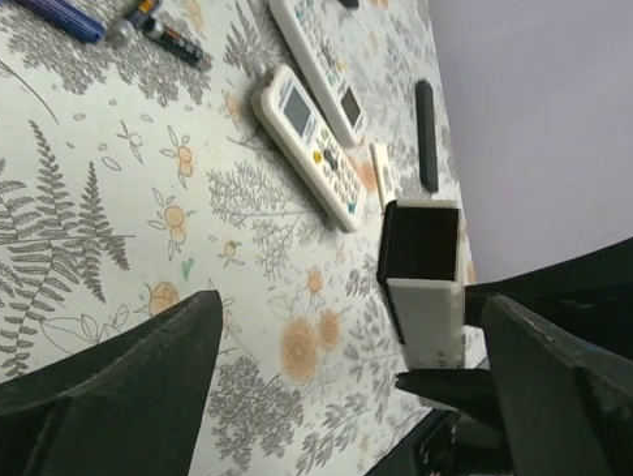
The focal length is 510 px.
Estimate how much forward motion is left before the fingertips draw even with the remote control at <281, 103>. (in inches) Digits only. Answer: 7.8
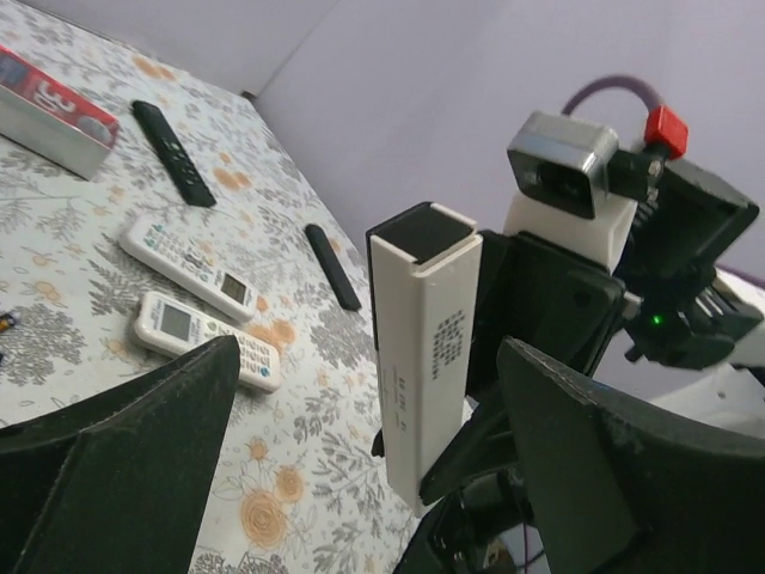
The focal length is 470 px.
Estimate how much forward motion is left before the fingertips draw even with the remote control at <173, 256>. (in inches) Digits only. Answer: 7.8
